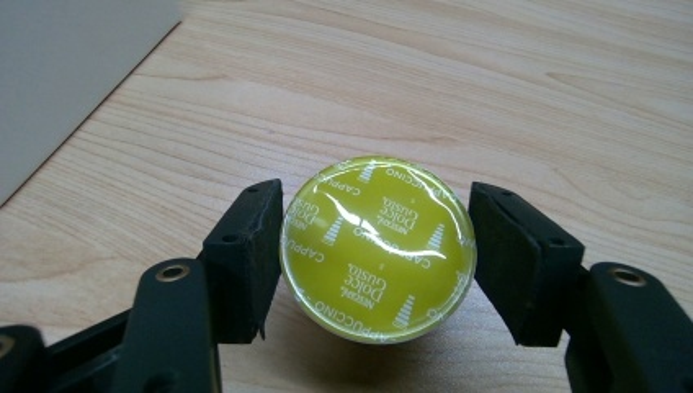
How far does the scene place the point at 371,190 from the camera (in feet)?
0.289

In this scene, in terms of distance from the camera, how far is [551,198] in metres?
0.148

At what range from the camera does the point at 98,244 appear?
5.07 inches

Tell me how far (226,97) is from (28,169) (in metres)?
0.082

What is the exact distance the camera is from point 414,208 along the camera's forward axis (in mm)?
86

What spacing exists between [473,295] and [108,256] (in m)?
0.132

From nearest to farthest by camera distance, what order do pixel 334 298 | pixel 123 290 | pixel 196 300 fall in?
pixel 196 300
pixel 334 298
pixel 123 290

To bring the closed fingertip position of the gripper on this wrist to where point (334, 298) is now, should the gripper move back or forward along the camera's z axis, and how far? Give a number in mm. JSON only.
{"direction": "back", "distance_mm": 31}

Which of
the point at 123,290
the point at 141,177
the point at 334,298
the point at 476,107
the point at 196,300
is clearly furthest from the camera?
the point at 476,107

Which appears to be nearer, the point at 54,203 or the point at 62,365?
the point at 62,365

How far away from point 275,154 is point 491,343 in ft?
0.358

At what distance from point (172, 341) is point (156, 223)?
9.5 centimetres

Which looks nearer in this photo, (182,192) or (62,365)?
(62,365)

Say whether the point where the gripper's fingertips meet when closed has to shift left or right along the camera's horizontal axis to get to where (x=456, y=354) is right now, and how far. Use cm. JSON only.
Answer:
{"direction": "right", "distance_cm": 2.8}

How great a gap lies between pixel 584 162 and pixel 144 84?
208 millimetres

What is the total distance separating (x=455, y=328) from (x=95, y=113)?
0.175 meters

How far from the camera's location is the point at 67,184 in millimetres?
140

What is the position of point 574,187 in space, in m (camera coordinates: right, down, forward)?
(0.099, -0.004, 0.152)

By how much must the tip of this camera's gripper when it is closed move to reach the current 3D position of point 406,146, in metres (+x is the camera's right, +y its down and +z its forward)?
(0.018, -0.031, 0.046)

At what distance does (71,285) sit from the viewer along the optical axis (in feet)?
0.398

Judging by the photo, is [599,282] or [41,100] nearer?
[599,282]

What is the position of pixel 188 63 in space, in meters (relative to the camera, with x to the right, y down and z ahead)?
(-0.078, -0.067, 0.177)

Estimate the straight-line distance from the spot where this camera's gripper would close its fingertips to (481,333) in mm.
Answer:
54

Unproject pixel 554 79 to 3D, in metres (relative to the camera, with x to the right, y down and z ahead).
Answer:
(0.110, -0.062, 0.185)

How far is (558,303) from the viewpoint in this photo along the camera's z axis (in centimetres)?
7.4

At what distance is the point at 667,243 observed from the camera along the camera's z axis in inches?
5.57

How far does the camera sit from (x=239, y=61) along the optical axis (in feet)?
0.589
